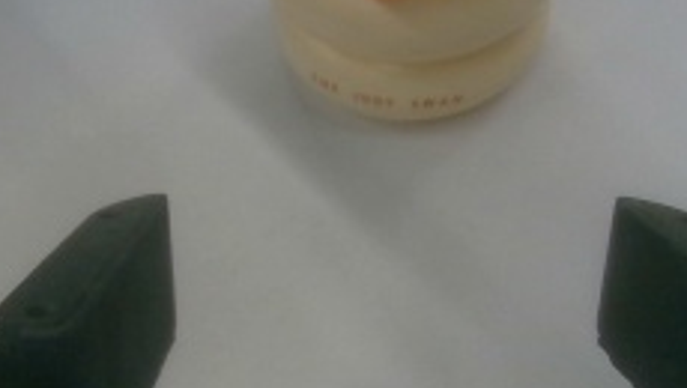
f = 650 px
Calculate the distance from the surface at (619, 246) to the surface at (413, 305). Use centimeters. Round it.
12
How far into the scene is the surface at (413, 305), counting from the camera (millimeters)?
212
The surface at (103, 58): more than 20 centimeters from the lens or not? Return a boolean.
True
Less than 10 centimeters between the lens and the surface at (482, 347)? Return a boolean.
False
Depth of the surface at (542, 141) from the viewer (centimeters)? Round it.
24
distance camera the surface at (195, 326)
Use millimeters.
212
